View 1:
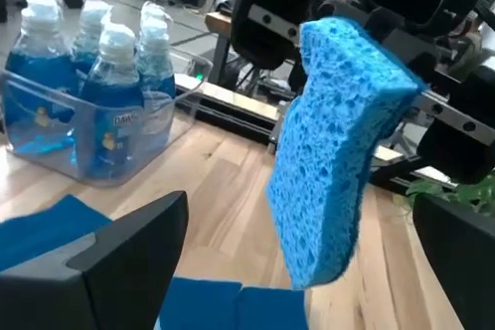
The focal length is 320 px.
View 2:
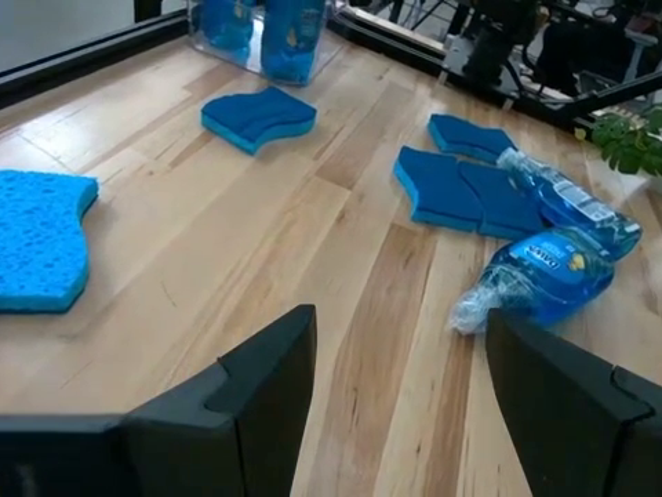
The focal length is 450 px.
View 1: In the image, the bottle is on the left.
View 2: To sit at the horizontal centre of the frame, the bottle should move left.
